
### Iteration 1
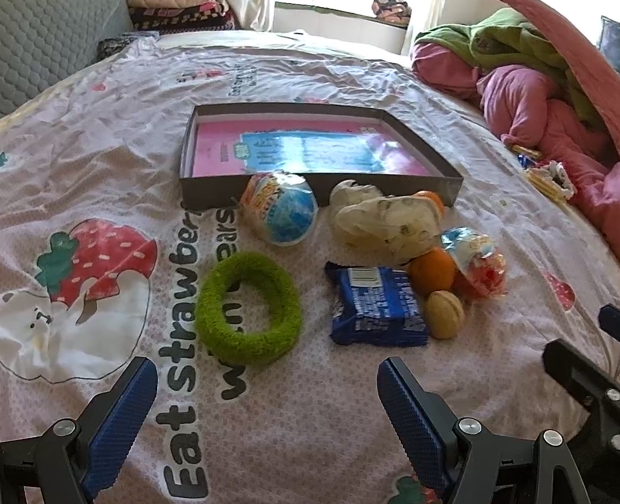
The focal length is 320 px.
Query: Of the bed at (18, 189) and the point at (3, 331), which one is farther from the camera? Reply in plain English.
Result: I'd go with the bed at (18, 189).
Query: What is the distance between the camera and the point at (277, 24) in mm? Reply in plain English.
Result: 2319 mm from the camera.

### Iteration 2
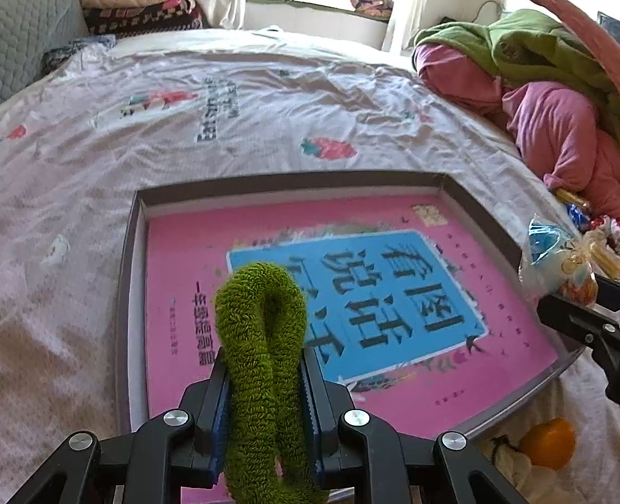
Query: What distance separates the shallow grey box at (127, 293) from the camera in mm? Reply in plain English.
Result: Its depth is about 159 mm.
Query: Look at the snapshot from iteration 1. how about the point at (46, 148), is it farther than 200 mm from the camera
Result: Yes

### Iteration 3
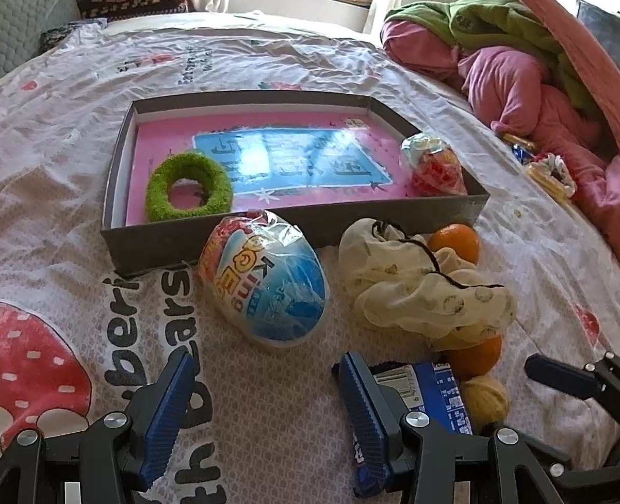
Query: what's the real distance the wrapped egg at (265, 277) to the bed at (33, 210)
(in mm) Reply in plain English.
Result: 217 mm
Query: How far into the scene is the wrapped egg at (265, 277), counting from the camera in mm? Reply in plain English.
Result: 124 mm or so.
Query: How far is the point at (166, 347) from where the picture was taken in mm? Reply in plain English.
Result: I'd say 135 mm.
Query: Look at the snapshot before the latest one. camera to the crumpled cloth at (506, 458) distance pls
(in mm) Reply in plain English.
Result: Depth: 117 mm.
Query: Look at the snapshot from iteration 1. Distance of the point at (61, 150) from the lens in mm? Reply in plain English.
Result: The depth is 319 mm.

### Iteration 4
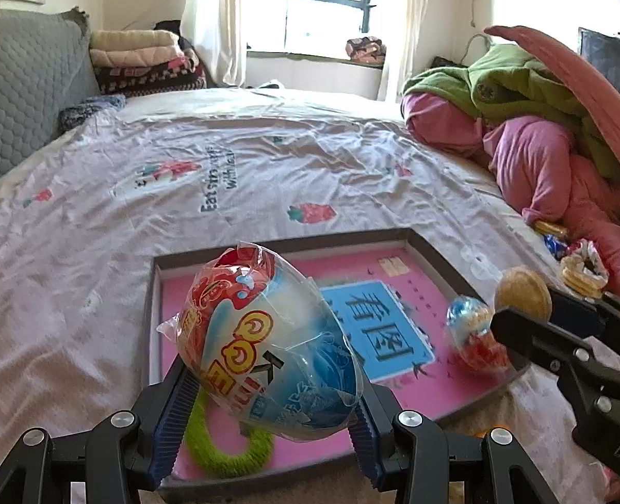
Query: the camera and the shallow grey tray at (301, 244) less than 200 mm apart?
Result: No
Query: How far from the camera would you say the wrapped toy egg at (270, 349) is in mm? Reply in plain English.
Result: The depth is 80 mm.
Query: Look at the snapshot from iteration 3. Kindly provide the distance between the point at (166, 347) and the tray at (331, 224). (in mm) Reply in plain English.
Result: About 123 mm apart.

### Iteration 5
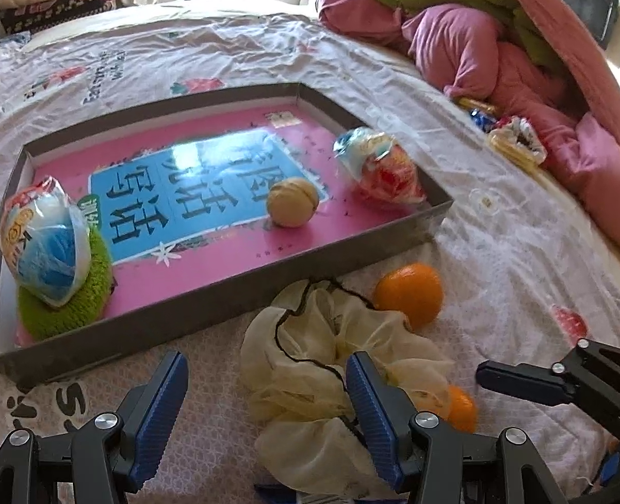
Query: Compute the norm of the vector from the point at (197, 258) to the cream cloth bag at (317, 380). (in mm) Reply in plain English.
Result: They're about 108 mm apart.
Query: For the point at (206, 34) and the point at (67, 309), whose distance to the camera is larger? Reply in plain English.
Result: I'd go with the point at (206, 34).
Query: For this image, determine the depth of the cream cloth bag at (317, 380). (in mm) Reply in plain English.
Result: The depth is 108 mm.
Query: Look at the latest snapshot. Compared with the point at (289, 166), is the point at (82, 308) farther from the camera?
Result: No

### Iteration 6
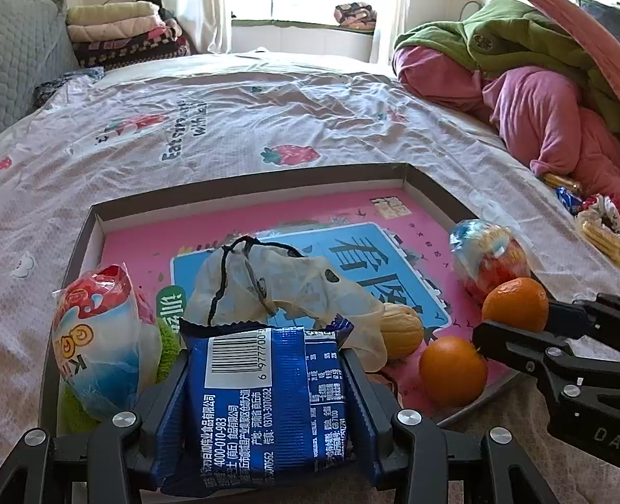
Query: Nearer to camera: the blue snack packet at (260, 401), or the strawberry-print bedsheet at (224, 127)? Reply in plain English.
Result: Closer: the blue snack packet
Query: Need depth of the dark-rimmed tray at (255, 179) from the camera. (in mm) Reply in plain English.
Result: Estimated at 268 mm.
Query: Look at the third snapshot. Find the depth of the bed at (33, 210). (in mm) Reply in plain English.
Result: Looks like 183 mm.
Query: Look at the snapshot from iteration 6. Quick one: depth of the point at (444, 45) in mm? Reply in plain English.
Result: Close to 735 mm.
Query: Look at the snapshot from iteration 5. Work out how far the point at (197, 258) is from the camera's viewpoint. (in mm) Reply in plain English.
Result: Estimated at 179 mm.
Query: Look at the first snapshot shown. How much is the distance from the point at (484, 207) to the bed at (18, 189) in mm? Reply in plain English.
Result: 585 mm
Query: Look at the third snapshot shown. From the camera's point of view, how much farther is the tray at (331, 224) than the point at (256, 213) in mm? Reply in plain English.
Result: 52 mm, approximately.
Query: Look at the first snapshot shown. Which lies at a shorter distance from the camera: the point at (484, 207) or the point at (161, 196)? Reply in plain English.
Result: I'd say the point at (161, 196).
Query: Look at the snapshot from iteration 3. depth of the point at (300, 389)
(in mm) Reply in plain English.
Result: It's roughly 144 mm from the lens.
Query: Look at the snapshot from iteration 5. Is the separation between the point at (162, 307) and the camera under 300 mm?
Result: Yes
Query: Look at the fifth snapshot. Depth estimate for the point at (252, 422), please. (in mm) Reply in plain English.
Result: Estimated at 124 mm.
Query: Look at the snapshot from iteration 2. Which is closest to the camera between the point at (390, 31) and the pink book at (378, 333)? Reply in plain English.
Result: The pink book at (378, 333) is nearer.
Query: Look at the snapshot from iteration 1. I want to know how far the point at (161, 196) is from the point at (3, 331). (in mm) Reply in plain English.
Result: They're about 195 mm apart.
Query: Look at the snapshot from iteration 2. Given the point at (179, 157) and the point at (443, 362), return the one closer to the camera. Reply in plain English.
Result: Closer: the point at (443, 362)
